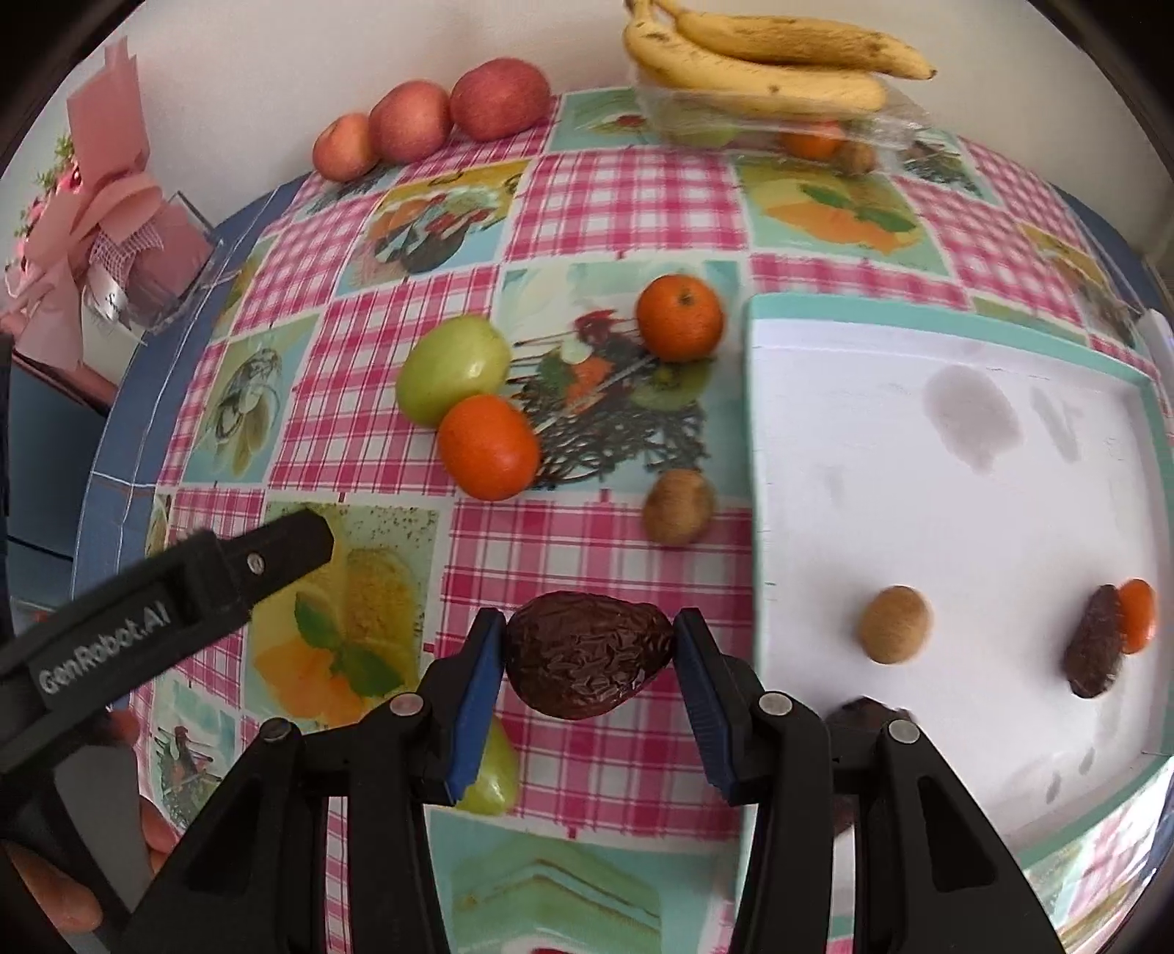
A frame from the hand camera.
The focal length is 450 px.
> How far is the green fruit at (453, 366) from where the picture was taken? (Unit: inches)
approximately 6.3 inches
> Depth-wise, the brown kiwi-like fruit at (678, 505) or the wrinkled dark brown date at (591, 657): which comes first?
the wrinkled dark brown date
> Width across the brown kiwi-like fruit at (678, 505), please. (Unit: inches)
approximately 1.0 inches
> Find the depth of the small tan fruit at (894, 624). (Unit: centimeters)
approximately 11.4 centimeters
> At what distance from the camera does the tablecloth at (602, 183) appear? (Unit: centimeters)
approximately 21.6 centimeters
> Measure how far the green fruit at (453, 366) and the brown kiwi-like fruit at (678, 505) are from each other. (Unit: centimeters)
approximately 9.6 centimeters
